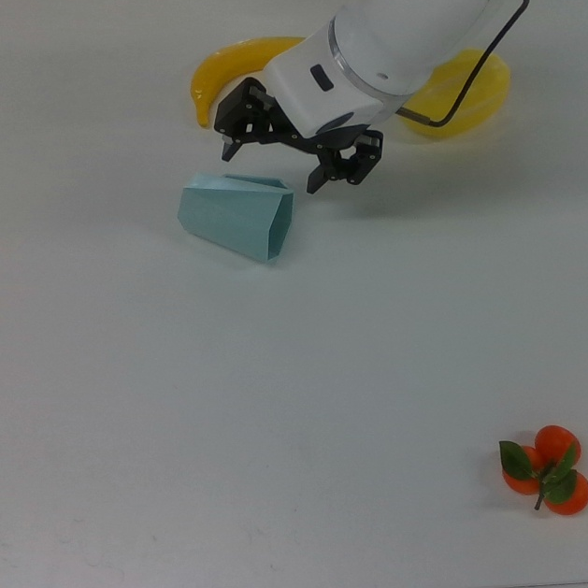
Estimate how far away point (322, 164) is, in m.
0.78
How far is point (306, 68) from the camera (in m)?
0.63
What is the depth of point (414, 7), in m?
0.56
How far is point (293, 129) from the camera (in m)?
0.74
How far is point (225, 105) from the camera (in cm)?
75.2
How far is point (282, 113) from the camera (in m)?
0.72
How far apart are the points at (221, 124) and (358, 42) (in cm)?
18.6
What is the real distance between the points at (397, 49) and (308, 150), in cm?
19.9
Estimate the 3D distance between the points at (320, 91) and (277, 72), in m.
0.04
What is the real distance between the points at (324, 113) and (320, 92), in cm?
1.7
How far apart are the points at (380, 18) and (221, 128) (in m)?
0.22
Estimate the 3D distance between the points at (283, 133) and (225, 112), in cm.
6.0
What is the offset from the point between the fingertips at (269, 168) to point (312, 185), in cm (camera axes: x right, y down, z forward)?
4.2, 1.6, 0.5
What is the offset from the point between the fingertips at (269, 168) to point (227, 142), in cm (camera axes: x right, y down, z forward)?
-3.5, -2.0, -4.4
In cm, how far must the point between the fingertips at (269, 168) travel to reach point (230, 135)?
6.8
